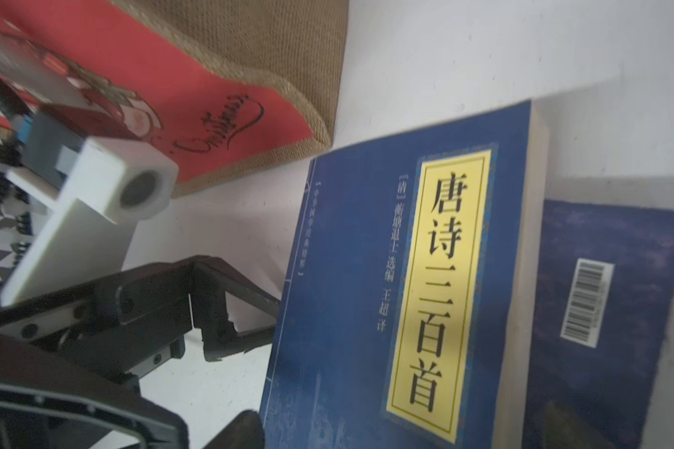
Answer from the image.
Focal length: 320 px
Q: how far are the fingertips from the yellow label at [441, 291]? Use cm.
4.5
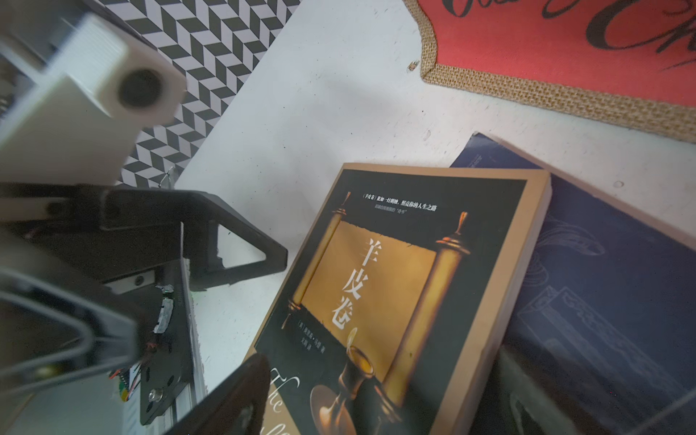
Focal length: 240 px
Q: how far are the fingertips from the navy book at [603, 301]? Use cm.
8.8
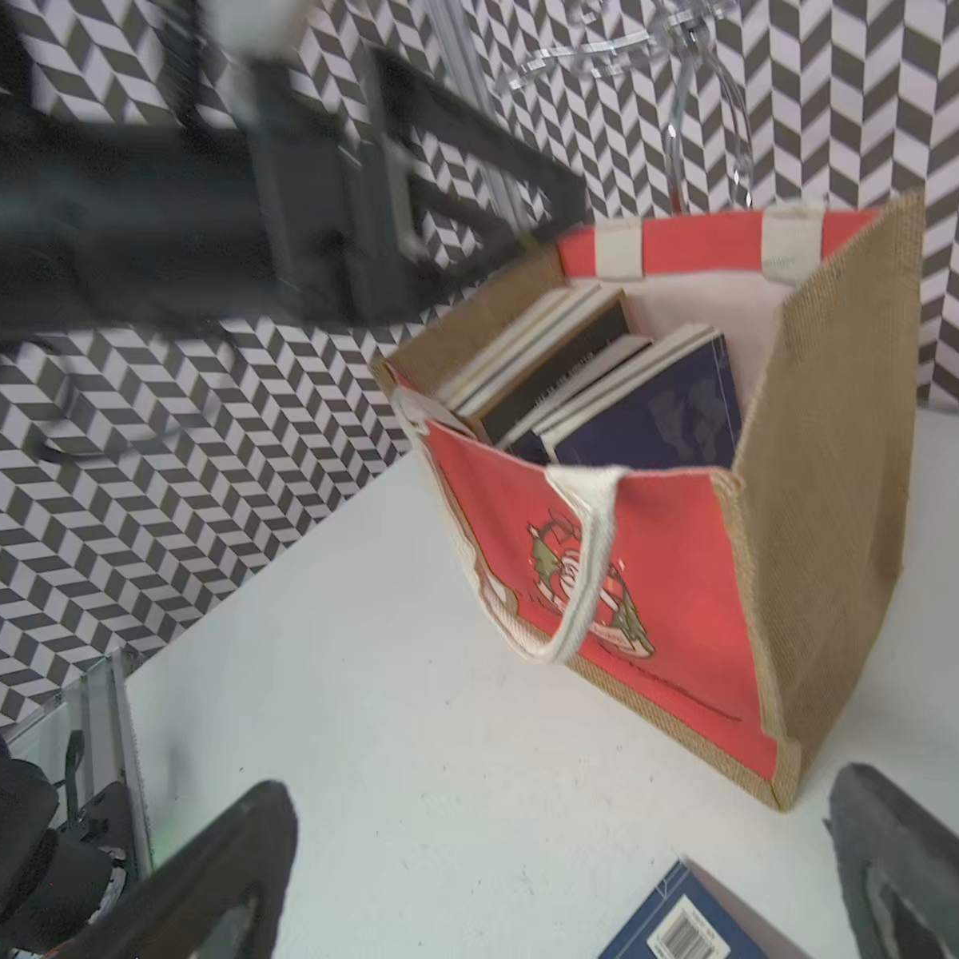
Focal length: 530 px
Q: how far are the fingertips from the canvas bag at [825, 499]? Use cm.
19.7
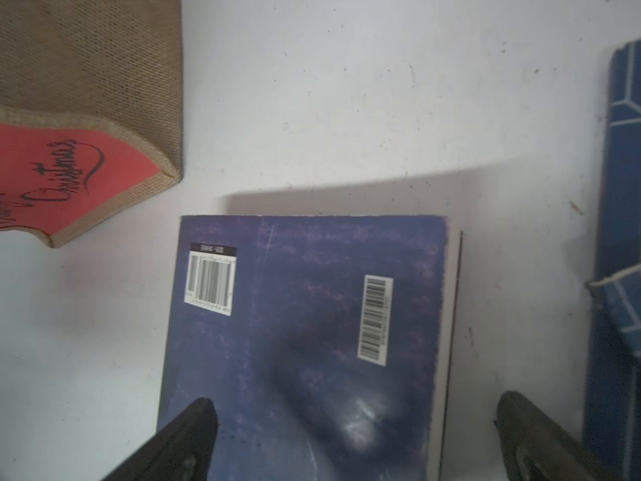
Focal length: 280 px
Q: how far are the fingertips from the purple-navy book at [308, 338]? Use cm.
2.4
